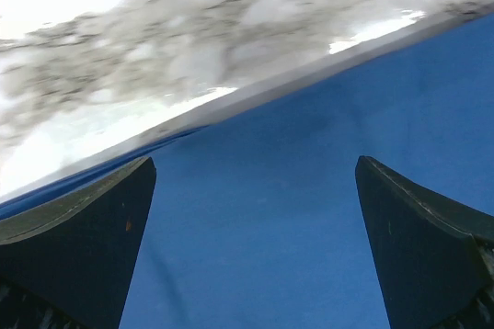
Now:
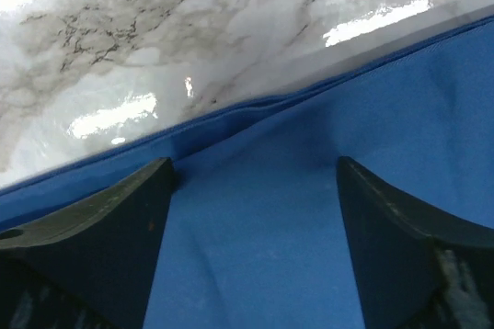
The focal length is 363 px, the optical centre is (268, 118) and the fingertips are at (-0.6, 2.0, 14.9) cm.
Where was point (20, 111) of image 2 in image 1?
[5, 142]
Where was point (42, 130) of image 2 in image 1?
[23, 157]
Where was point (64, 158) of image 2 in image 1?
[41, 180]
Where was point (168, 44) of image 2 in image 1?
[120, 86]
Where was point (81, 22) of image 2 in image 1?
[49, 71]
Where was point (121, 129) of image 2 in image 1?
[88, 154]
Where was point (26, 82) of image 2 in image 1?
[9, 118]
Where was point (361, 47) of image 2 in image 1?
[279, 81]
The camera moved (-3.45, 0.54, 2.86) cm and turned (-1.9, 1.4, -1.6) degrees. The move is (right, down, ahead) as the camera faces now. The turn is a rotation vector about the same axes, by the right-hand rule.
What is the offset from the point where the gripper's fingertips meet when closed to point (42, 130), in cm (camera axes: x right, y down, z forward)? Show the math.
In image 1: (23, 157)
Lens distortion: small
With the camera's turn undone = (23, 157) rotated by (1.9, -1.4, 1.6) degrees = (10, 138)
Parallax in x = 10 - 42 = -32 px
Pixels from centre = 10 - 268 = -258 px
Depth = (focal length * move right - pixels from centre * move ahead) / parallax = (363 * (-3.45) - (-258) * 2.86) / (-32) = (-1252.35 - (-737.88)) / (-32) = -514.47 / (-32) = 16.1 cm
Right of the camera = (x - centre x) * depth / focal length = (42 - 268) * 16.1 / 363 = -10.0 cm
Down from the camera = (y - centre y) * depth / focal length = (130 - 118) * 16.1 / 363 = 0.5 cm
Offset = (right, down, depth) - fingertips = (-10.0, 0.5, 16.1) - (-0.6, 2.0, 14.9) = (-9.4, -1.5, 1.2) cm
Between the fingers? no
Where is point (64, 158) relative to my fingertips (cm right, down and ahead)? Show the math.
In image 1: (41, 180)
Lens distortion: small
With the camera's turn undone = (41, 180) rotated by (1.9, -1.4, 1.6) degrees = (28, 162)
Parallax in x = 28 - 64 = -36 px
Pixels from centre = 28 - 268 = -240 px
Depth = (focal length * move right - pixels from centre * move ahead) / parallax = (363 * (-3.45) - (-240) * 2.86) / (-36) = (-1252.35 - (-686.4)) / (-36) = -565.95 / (-36) = 15.7 cm
Right of the camera = (x - centre x) * depth / focal length = (64 - 268) * 15.7 / 363 = -8.8 cm
Down from the camera = (y - centre y) * depth / focal length = (158 - 118) * 15.7 / 363 = 1.7 cm
Offset = (right, down, depth) - fingertips = (-8.8, 1.7, 15.7) - (-0.6, 2.0, 14.9) = (-8.2, -0.3, 0.8) cm
Between the fingers? no
